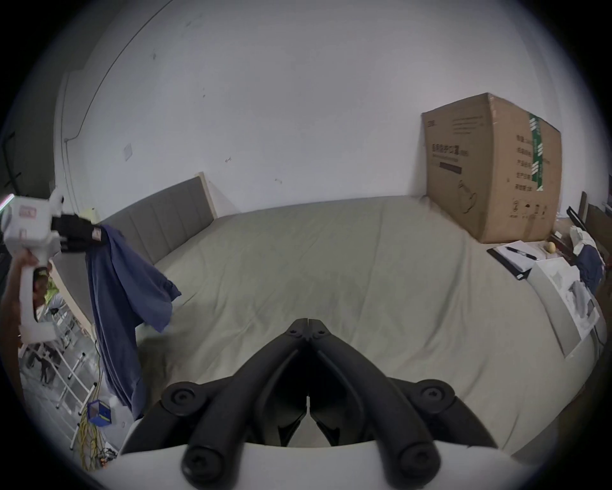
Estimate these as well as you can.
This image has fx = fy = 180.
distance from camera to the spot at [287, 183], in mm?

Depth: 1099 mm.

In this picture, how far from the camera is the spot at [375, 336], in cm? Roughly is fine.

The spot at [375, 336] sits about 28 cm away.

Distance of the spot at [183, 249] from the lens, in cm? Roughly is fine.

Looks like 86 cm.

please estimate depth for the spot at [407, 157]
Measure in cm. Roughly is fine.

86 cm or so.

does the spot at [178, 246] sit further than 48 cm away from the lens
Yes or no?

yes

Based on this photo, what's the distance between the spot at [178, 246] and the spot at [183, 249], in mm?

Roughly 136 mm.

